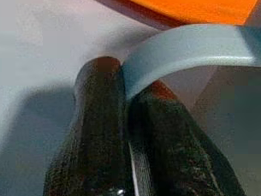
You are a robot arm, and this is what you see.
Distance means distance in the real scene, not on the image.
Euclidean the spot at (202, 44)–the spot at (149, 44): 1.3 centimeters.
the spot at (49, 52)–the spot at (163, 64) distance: 8.4 centimeters.
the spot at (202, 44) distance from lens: 8.5 centimeters.
